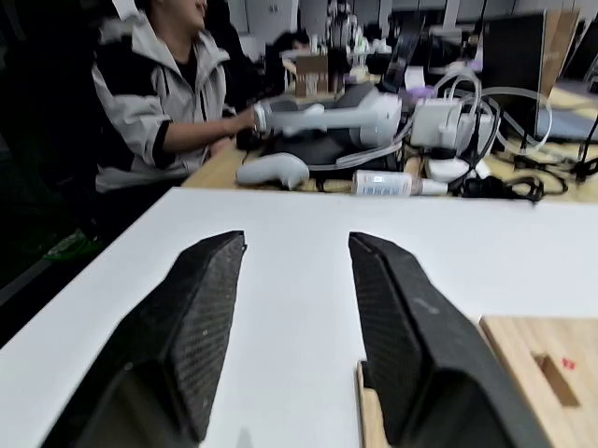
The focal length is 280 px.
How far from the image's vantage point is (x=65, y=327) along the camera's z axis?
0.893 feet

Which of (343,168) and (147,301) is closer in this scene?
(147,301)

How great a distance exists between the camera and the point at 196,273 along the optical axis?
2.65 inches

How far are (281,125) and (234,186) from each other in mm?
160

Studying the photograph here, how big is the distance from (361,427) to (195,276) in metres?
0.191

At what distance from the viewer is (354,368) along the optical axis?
0.231 meters

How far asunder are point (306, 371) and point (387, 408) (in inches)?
7.08

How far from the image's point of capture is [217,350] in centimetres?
7.3

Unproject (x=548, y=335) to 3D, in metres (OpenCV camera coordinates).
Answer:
(0.200, 0.084, 0.226)

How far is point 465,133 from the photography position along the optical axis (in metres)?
0.522

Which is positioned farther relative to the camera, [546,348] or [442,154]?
[442,154]

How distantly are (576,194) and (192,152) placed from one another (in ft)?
2.940

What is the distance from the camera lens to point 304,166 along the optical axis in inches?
20.73

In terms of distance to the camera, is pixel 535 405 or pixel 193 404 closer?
pixel 193 404

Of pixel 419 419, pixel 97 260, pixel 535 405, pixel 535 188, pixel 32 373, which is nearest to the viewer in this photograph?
pixel 419 419

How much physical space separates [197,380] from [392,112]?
56.5 centimetres

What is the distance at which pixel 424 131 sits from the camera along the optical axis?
544 millimetres

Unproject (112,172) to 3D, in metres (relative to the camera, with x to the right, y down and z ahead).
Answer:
(-0.570, -0.182, 0.879)

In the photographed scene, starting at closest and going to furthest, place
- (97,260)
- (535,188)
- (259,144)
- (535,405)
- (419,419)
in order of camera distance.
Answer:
(419,419)
(535,405)
(97,260)
(535,188)
(259,144)

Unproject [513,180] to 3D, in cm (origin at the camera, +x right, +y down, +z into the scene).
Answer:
(39.7, -9.3, 52.1)

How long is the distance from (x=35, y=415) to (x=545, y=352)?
1.245 ft

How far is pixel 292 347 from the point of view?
0.248 m

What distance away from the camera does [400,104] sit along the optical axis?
550mm
